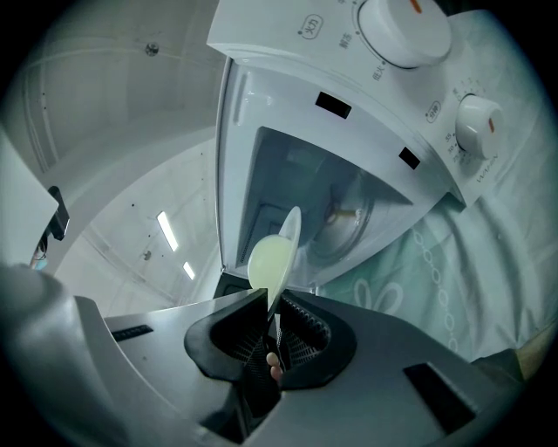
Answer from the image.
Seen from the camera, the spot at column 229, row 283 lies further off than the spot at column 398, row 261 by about 0.16 m.
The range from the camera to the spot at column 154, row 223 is 2.49 m.
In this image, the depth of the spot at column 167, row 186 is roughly 2.58 m.
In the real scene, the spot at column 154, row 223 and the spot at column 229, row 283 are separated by 3.61 m, point to point.
